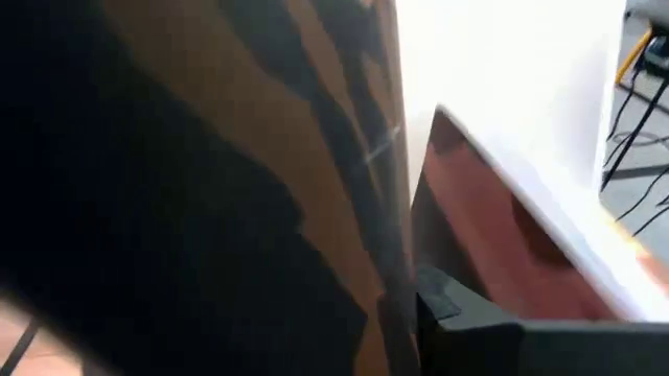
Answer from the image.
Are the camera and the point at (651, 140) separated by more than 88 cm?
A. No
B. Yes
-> B
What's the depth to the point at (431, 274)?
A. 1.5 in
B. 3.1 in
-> B
